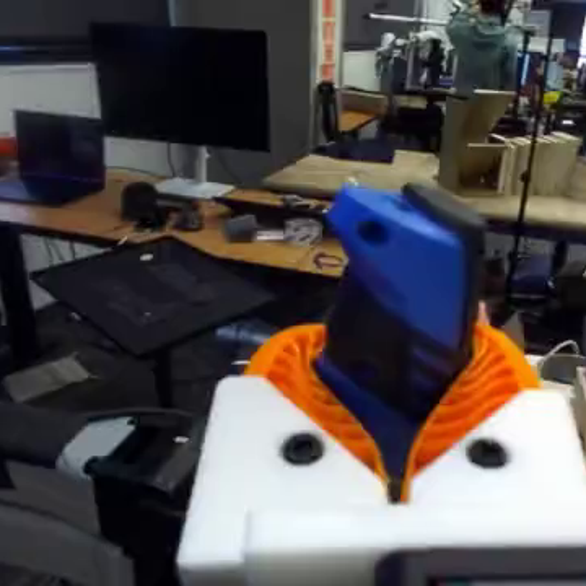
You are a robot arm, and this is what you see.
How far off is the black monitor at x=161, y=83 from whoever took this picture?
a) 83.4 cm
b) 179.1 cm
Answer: b
